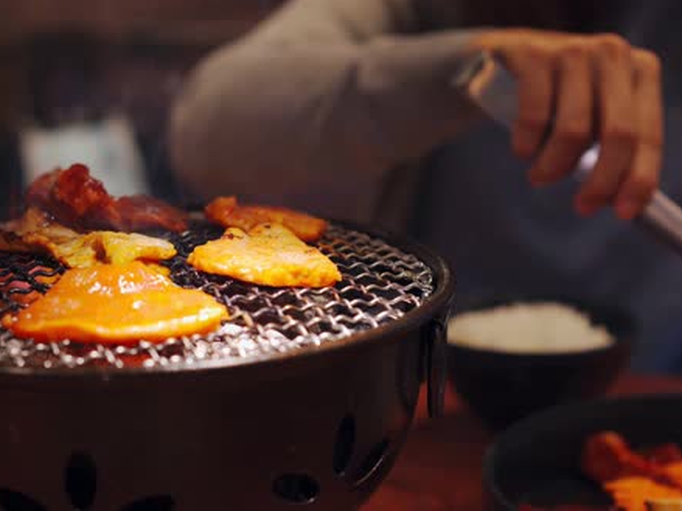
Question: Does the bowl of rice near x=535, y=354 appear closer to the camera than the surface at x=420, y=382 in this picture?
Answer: no

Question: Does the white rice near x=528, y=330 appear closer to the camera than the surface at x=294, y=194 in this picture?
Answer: yes

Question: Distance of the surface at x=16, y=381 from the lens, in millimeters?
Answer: The surface at x=16, y=381 sits about 523 millimeters away.

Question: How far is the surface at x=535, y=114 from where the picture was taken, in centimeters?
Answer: I'd estimate 77.2 centimeters.

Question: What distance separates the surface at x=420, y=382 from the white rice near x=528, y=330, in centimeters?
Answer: Straight line: 25.7 centimeters.

